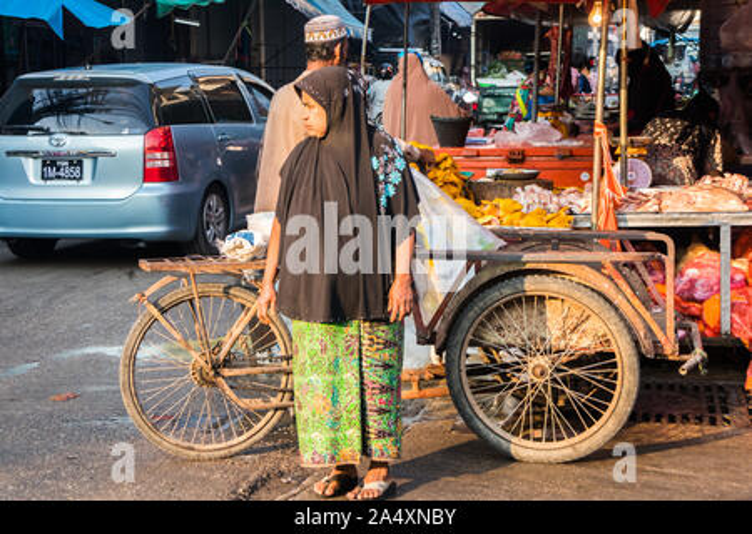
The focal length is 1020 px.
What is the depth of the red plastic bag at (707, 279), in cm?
525.8
